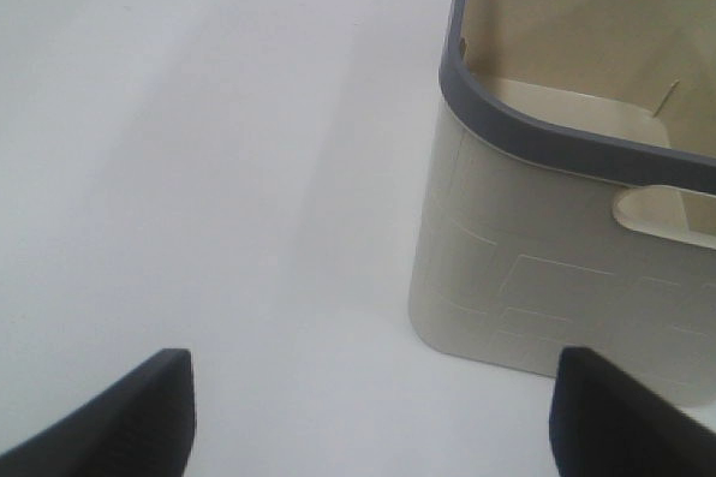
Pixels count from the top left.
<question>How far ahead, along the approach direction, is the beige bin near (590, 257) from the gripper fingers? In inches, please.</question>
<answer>Looks like 6.2 inches.</answer>
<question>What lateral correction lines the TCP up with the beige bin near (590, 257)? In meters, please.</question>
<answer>Approximately 0.105 meters to the right.</answer>
